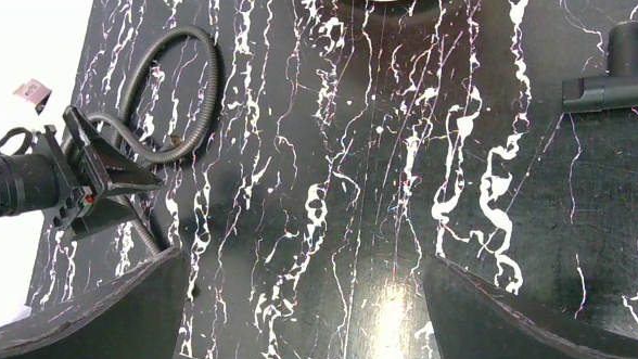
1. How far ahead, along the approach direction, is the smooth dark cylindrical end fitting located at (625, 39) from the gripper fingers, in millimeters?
208
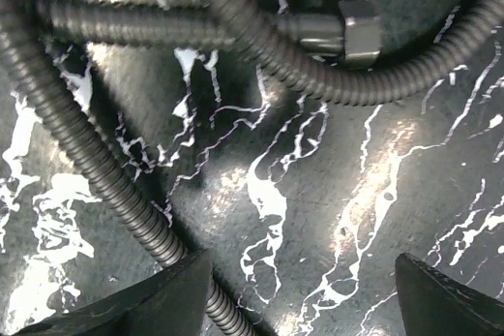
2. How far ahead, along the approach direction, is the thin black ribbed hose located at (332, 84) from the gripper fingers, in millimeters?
43
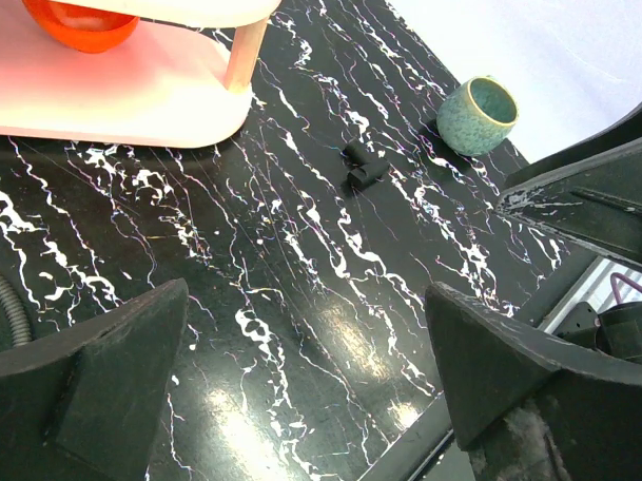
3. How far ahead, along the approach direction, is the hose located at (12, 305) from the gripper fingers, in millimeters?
100
